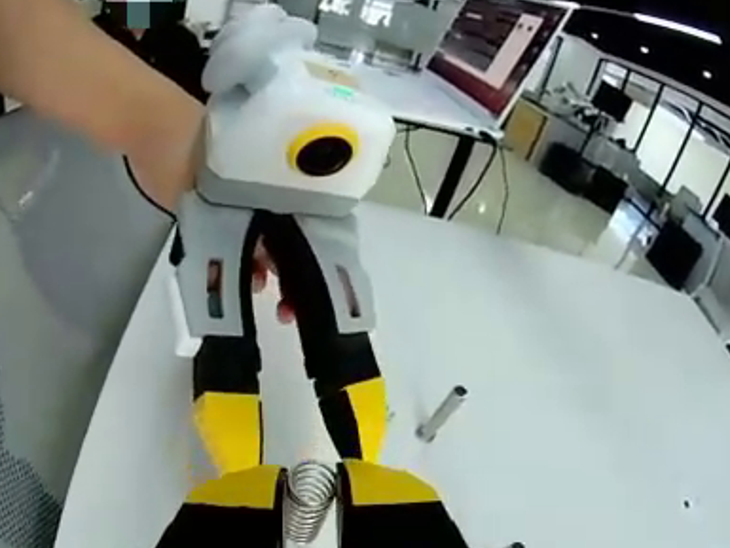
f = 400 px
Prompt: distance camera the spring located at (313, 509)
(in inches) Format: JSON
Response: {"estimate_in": 4.3}

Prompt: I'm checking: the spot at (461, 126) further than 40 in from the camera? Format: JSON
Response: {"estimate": false}

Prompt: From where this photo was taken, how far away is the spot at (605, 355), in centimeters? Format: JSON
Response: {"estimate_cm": 47.3}

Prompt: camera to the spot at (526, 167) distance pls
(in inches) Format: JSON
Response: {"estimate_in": 176.9}

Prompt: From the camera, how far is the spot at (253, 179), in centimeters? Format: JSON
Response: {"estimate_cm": 14.8}

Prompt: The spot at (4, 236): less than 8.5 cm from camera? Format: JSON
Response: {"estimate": false}

